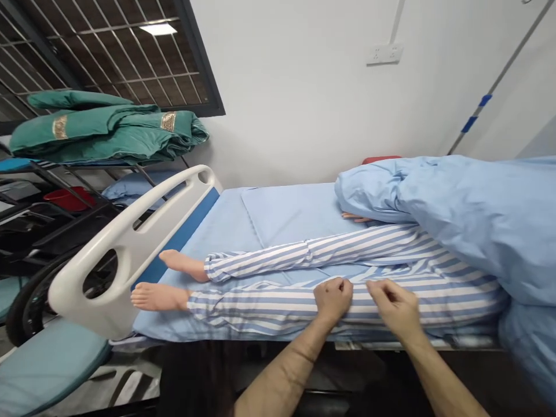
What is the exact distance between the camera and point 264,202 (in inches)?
37.93

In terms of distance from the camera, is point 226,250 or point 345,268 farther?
point 226,250

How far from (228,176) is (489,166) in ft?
5.273

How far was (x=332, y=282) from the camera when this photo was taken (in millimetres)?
406

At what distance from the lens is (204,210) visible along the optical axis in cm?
92.5

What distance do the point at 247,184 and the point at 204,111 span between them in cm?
72.2

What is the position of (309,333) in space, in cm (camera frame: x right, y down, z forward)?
(5.7, 30.0, 32.4)

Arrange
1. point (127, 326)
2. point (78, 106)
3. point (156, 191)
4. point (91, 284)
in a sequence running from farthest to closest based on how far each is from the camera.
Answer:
point (91, 284) → point (78, 106) → point (156, 191) → point (127, 326)

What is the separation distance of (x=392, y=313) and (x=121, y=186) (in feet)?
6.144

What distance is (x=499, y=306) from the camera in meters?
0.372

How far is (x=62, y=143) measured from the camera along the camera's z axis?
0.972 metres

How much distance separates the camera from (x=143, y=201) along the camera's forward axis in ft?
1.888

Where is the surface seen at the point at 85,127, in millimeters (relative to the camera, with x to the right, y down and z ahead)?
(-924, -511, 904)

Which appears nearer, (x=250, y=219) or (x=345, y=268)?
(x=345, y=268)

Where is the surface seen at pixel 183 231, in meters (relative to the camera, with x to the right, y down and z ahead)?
(-0.384, 0.123, 0.748)

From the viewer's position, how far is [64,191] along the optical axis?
1.476 meters

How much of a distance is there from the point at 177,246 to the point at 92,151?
923 millimetres

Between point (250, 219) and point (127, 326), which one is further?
point (250, 219)

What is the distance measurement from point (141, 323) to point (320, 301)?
1.644ft

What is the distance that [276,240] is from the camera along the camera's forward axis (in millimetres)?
717

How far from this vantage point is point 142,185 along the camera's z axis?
56.93 inches

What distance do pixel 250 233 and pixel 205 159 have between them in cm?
105.1

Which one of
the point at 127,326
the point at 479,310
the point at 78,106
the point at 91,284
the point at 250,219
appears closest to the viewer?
the point at 479,310
